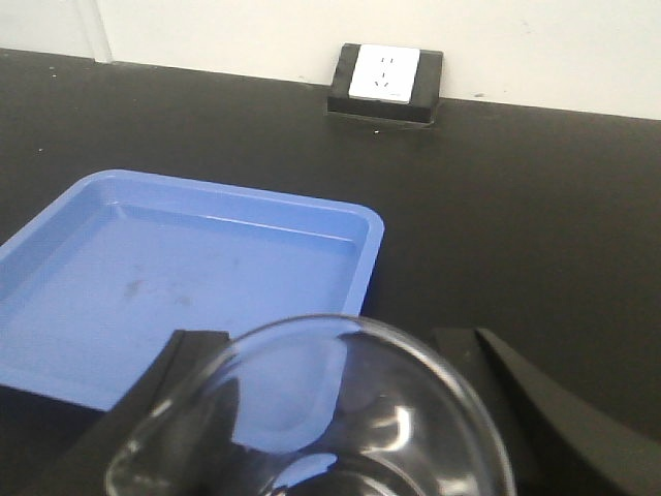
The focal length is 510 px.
Say the depth of the spot at (234,228).

~520 mm

What's the distance from my viewpoint to the spot at (308,238)?

~508 mm

How far does the spot at (310,474) lie from the point of view of this shot?

~109 mm

What's the distance from my viewpoint to the spot at (291,74)?

~820 mm

The spot at (518,218) — depth?

~533 mm

Looking at this photo, what's the depth of the spot at (258,395)?

~108 mm

What's the camera's distance to the spot at (250,125)?

~706 mm

